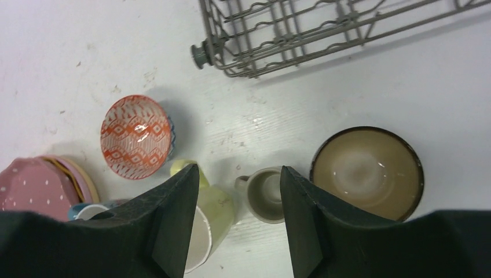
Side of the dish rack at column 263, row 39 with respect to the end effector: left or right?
right
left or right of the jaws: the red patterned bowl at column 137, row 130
left
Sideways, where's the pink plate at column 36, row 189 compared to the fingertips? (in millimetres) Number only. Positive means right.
-334
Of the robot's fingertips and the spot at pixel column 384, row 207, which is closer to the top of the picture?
the robot's fingertips
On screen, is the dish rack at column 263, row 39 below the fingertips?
no
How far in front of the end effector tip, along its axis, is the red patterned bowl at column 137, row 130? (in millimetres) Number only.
184
